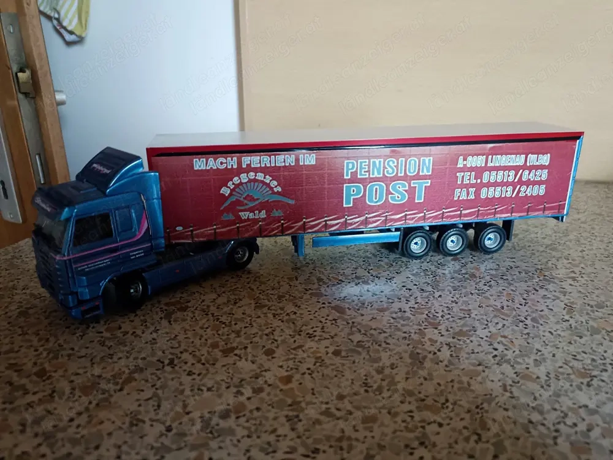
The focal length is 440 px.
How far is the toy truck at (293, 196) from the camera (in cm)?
30.0
